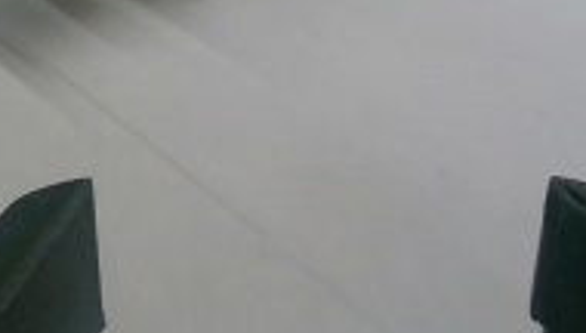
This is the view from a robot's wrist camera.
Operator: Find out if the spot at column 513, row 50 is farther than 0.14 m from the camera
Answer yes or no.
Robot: yes
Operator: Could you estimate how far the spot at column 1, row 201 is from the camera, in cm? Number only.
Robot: 21.2
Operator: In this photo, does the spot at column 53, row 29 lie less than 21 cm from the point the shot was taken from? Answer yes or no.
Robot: no
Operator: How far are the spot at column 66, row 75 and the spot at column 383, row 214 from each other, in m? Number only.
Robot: 0.132
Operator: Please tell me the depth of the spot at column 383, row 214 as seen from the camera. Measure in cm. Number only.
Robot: 21.4
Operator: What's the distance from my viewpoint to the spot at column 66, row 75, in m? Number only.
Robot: 0.254
